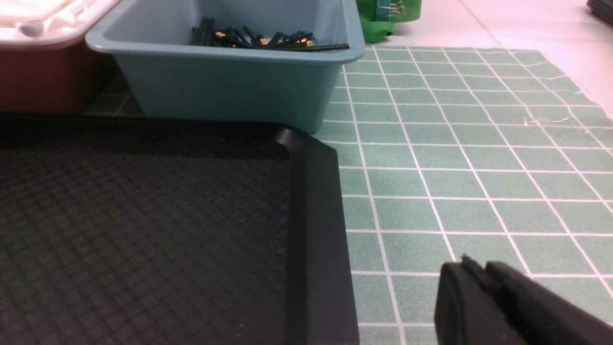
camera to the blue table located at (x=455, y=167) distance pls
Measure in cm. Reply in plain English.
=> Approximately 38.3cm.
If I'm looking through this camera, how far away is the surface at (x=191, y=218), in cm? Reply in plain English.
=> It's about 32.2cm away.
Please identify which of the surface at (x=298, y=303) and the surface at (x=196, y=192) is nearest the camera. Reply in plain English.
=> Looks like the surface at (x=298, y=303).
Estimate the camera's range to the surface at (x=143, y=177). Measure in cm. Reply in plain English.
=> Somewhere near 35.7cm.
